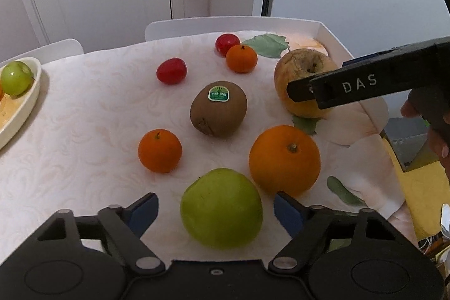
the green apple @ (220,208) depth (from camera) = 12.8 centimetres
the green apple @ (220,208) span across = 5.1 centimetres
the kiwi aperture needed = 4.7 centimetres
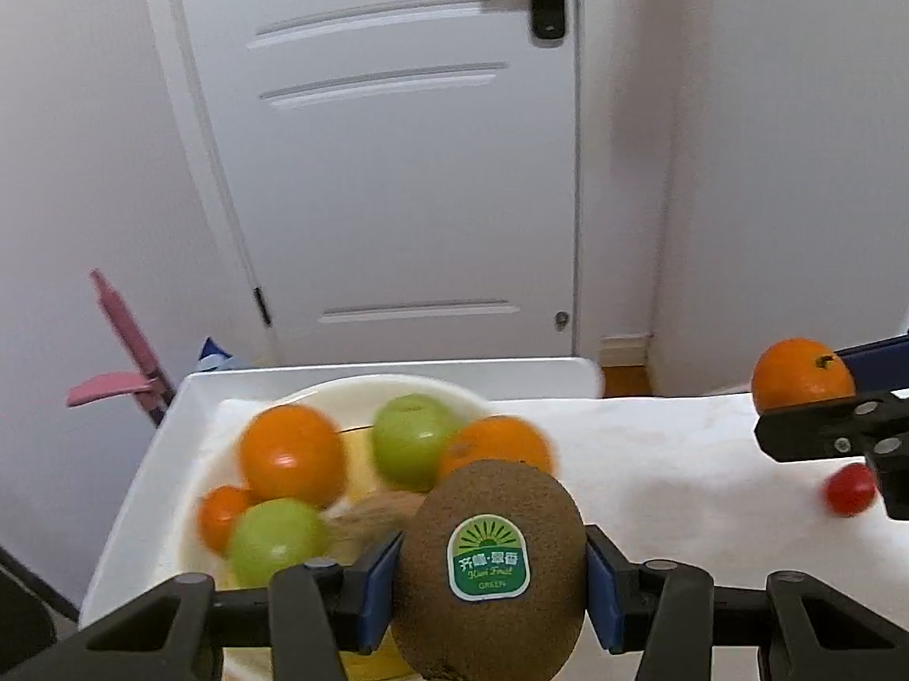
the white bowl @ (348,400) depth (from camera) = 35.4 centimetres
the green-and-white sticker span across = 1.7 centimetres
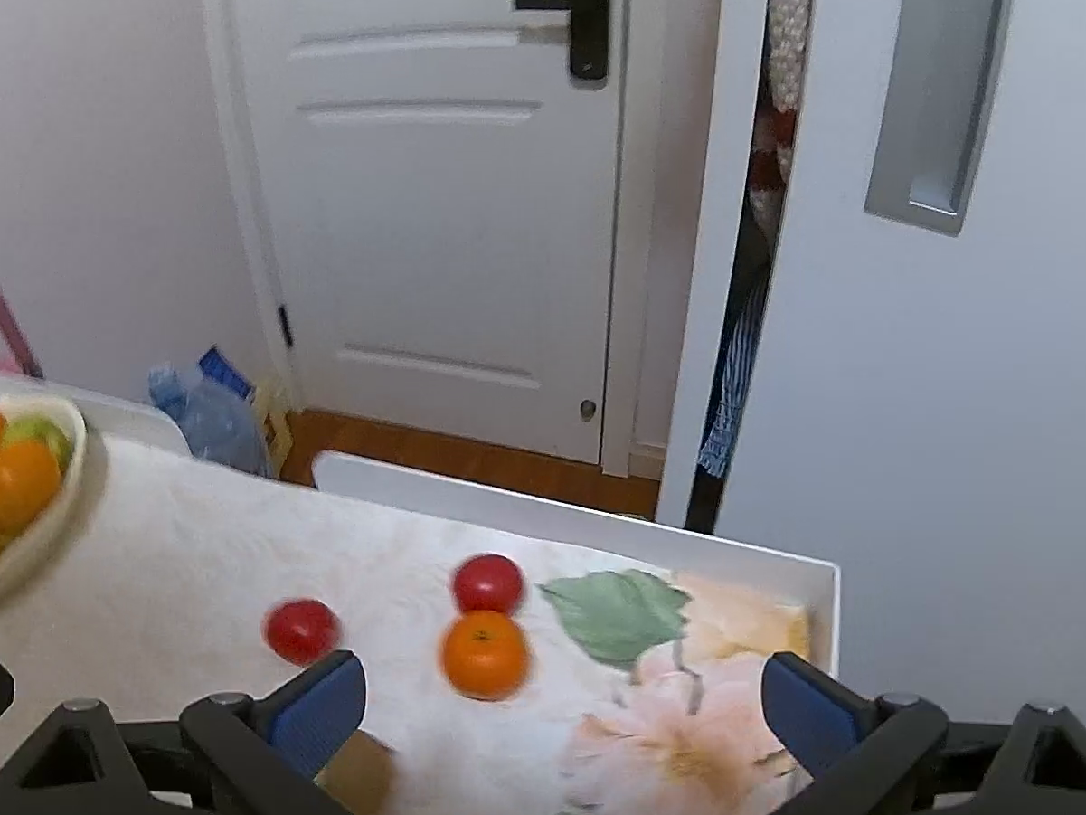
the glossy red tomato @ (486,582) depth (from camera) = 30.1 centimetres
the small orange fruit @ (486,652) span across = 3.7 centimetres
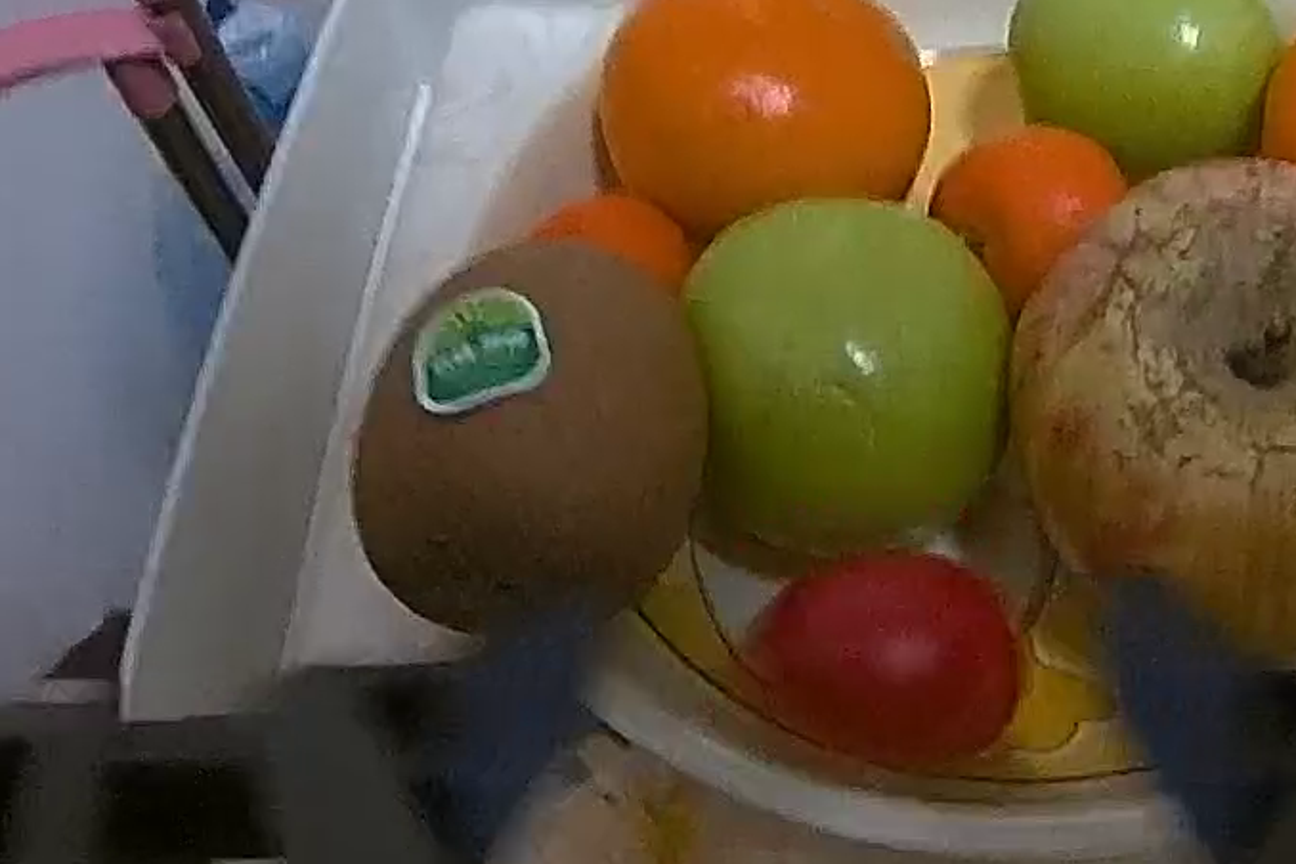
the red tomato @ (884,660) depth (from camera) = 18.6 centimetres
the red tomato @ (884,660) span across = 3.8 centimetres
